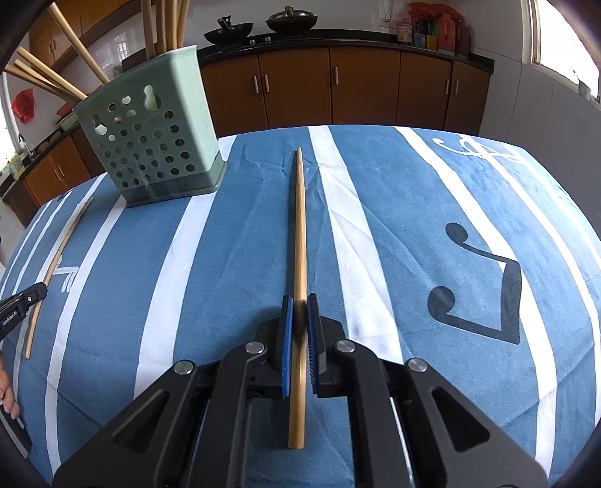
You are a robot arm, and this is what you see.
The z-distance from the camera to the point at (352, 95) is 111 centimetres.
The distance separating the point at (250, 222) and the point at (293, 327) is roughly 10 centimetres.
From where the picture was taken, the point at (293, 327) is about 12 centimetres away.
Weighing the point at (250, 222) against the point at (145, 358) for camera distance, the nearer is the point at (145, 358).
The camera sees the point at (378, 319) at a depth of 12 centimetres.
